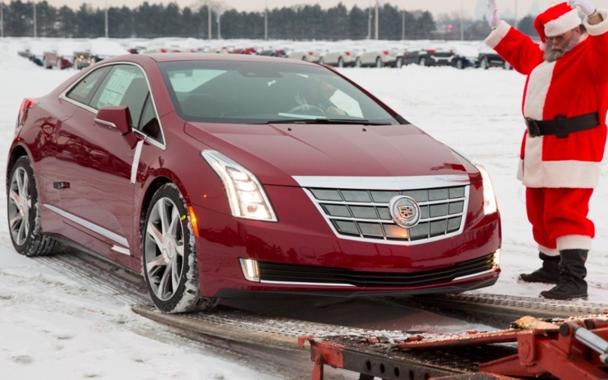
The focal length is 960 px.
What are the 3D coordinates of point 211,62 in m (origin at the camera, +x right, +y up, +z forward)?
(-0.58, 0.80, 6.05)

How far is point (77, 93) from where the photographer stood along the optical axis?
6.60 meters

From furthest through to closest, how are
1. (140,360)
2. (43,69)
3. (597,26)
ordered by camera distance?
(43,69), (597,26), (140,360)

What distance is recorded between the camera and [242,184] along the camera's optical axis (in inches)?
183

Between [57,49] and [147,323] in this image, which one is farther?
[57,49]

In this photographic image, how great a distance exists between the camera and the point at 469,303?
17.1 feet

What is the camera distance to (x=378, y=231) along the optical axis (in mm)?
4582

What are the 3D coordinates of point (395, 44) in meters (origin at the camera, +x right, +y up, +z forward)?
(6.52, 10.36, 68.31)

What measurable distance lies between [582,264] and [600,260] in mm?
1142

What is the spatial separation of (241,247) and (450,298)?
1424 millimetres

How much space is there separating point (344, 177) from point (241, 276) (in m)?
0.69

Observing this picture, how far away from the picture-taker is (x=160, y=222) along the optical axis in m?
5.13

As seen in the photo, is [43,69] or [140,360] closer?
[140,360]

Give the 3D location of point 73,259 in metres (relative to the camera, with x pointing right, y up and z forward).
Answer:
(-1.64, -0.49, 6.89)

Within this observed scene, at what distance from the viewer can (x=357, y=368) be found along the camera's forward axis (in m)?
3.69

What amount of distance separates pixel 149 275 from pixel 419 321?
149cm

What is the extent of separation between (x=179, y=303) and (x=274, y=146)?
3.08 feet

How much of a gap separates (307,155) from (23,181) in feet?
9.51

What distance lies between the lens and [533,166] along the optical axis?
5971mm

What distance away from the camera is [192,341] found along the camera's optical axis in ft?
15.8

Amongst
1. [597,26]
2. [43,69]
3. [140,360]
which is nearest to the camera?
[140,360]

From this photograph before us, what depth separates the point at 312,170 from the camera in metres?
4.70

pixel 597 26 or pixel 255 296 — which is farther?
pixel 597 26
